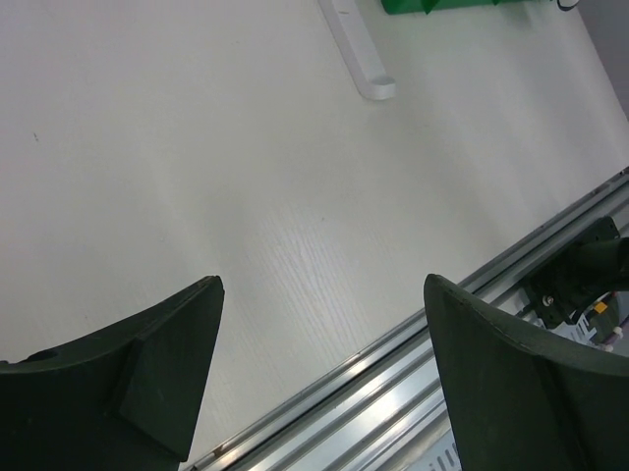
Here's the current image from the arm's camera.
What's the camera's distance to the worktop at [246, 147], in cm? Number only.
34.7
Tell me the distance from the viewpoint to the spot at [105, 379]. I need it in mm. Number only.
71
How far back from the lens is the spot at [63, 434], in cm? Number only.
6.2
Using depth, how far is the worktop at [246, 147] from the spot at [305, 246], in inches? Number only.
4.1
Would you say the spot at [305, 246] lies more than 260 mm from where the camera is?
Yep.
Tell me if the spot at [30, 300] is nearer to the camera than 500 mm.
Yep.
